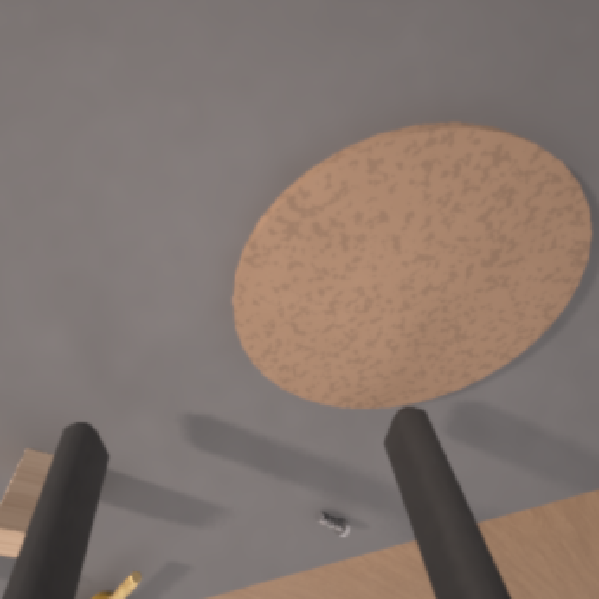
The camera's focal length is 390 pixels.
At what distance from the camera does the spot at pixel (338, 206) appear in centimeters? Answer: 8 cm
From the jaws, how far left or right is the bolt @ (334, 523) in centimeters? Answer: Right by 4 cm
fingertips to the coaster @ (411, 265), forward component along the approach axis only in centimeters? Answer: 1 cm
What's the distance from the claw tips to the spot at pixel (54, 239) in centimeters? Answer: 7 cm
